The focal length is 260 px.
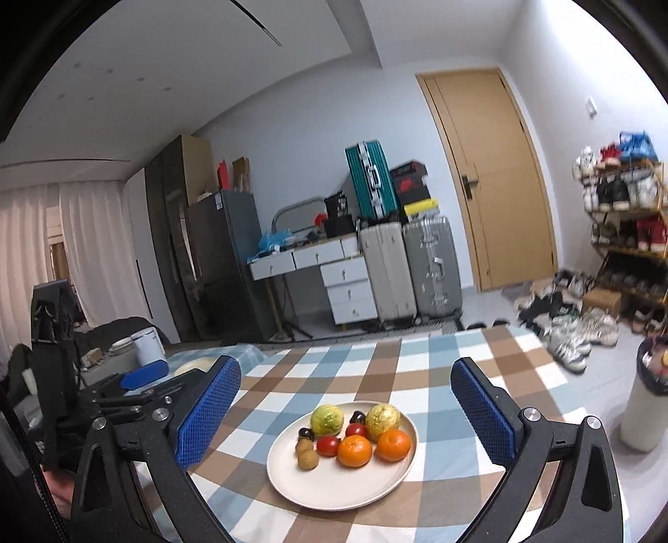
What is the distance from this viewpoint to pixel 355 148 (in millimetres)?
1855

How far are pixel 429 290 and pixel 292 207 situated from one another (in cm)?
161.8

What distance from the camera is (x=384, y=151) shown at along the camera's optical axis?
7.881ft

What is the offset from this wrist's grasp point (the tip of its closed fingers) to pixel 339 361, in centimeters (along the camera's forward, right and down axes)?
(48.8, -1.8, 14.3)

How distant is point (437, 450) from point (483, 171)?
287.3 cm

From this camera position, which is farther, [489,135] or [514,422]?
[489,135]

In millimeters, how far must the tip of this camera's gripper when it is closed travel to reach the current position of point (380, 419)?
230

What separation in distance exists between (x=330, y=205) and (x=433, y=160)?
1.293 meters

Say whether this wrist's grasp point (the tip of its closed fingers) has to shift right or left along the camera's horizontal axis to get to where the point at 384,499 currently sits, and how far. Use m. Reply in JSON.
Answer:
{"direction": "right", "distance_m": 0.043}

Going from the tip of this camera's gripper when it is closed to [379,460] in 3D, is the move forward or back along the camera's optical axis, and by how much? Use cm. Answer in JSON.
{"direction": "forward", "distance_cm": 15.0}

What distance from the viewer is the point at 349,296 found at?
218.5cm

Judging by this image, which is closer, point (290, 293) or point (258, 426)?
point (258, 426)

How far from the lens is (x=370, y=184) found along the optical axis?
1.903 metres

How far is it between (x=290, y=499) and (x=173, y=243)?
3220mm

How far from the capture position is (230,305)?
249.8 cm

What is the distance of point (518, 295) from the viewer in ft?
7.017

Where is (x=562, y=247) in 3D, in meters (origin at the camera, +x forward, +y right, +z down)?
(2.238, 2.600, -0.494)

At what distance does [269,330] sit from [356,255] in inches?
50.34

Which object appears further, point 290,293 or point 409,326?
point 290,293

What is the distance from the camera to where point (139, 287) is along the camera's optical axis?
2741 millimetres

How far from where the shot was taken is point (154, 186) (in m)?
2.458

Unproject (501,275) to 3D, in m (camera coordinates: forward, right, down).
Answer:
(2.541, 1.775, -0.159)

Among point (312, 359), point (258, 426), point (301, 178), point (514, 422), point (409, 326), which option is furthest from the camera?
point (301, 178)

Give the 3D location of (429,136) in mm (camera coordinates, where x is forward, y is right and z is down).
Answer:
(2292, 898, -1634)

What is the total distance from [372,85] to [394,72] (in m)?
0.342

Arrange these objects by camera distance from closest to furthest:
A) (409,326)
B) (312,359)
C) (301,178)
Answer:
(312,359), (409,326), (301,178)

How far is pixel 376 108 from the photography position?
7.508ft
